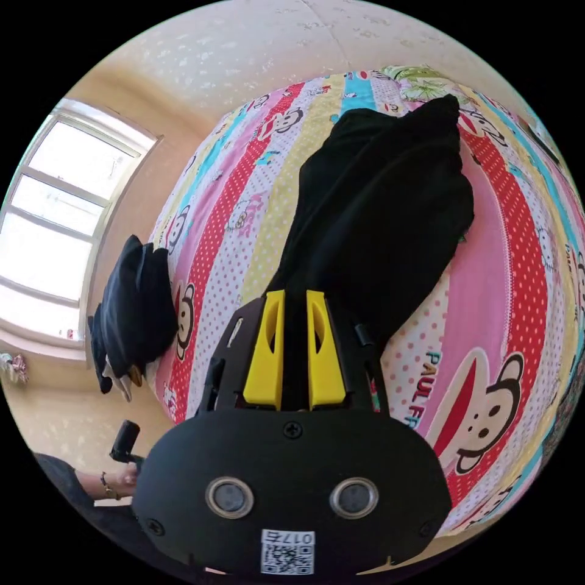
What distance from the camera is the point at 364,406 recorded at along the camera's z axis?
0.054 meters

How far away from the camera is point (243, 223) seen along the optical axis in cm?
30.5

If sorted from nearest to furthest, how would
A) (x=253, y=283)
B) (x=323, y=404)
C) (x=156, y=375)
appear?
(x=323, y=404) < (x=253, y=283) < (x=156, y=375)

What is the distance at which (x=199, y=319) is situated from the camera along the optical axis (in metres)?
0.318

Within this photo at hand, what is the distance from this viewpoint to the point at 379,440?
3.9 centimetres

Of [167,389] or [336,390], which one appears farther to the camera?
[167,389]

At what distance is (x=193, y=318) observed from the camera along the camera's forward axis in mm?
328

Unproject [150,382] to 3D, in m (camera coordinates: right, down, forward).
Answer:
(-0.478, 0.285, 0.412)

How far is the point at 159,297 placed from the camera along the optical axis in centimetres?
35.2

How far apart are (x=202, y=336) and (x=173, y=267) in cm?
25.3

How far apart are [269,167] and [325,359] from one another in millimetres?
398

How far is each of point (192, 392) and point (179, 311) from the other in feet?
0.639

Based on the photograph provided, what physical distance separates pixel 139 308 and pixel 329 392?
0.448m

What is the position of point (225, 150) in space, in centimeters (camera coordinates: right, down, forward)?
(-23.9, -52.7, 44.5)

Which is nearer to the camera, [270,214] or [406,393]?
[406,393]

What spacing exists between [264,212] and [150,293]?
335 mm

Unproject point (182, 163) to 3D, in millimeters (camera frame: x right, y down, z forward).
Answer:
(-735, -902, 775)

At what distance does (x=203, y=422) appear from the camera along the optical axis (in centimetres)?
4.4

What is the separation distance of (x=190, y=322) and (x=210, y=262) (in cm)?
13.9

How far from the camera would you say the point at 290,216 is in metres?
0.258

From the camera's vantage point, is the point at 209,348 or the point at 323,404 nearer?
the point at 323,404

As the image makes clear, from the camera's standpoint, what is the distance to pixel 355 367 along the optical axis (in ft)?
0.225

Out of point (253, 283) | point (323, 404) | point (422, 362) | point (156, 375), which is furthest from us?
point (156, 375)
